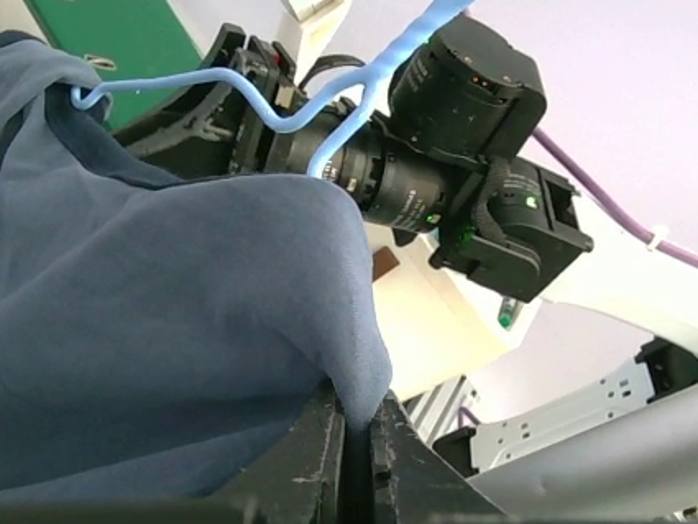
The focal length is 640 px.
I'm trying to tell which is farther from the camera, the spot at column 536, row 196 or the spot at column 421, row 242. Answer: The spot at column 421, row 242 sits farther back.
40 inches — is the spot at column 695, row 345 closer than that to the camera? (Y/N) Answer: Y.
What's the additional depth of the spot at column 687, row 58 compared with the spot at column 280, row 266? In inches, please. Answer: Approximately 23.2 inches.
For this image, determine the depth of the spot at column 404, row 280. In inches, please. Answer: I'd estimate 22.2 inches.
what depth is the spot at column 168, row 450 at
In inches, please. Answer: Roughly 6.0 inches.
